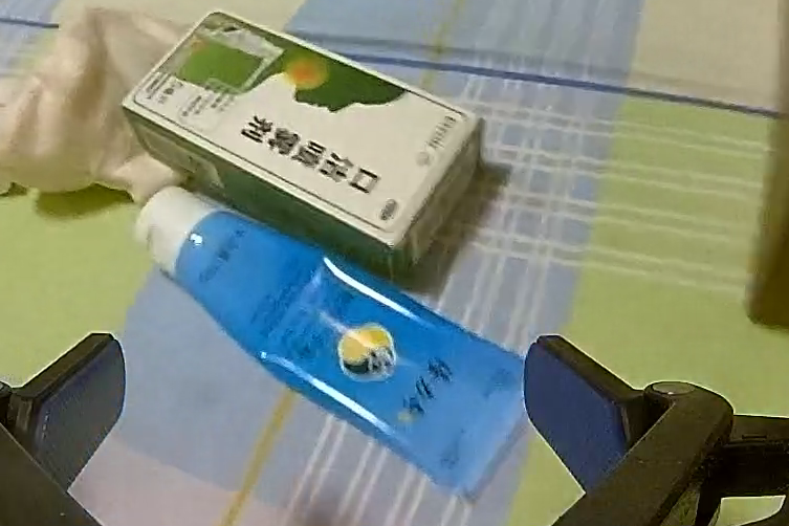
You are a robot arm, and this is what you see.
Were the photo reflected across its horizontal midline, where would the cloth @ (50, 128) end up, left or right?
Left.
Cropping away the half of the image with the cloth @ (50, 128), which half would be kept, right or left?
Right.
